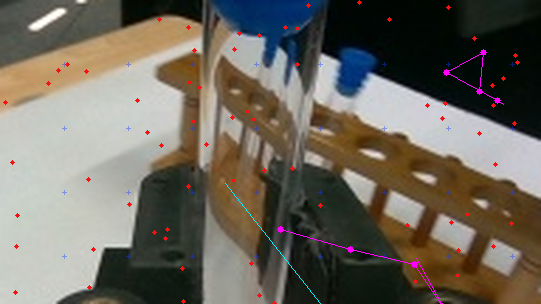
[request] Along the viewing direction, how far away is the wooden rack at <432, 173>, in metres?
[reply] Approximately 0.315 m
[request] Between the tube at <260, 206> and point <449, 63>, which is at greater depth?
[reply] Point <449, 63>
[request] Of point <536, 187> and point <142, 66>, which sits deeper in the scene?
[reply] Point <142, 66>
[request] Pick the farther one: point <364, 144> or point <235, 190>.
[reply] Point <364, 144>
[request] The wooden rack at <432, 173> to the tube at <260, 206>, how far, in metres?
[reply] Approximately 0.252 m
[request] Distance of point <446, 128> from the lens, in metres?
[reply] Approximately 0.529 m
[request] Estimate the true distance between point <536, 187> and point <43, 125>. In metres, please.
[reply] Approximately 0.364 m
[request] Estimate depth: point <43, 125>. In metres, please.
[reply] Approximately 0.444 m
